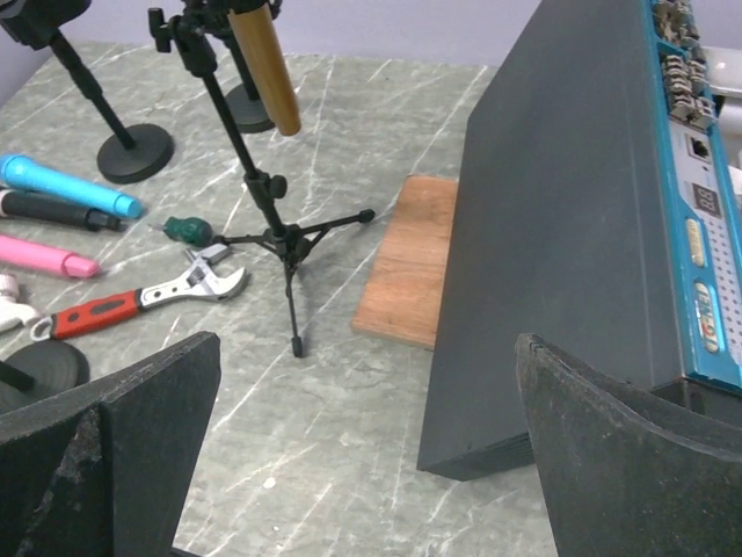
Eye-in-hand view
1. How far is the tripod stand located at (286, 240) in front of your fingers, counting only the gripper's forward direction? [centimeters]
29.1cm
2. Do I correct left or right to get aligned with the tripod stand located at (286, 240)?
left
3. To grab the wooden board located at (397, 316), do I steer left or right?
right
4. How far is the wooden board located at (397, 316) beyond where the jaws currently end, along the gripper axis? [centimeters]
22.8cm
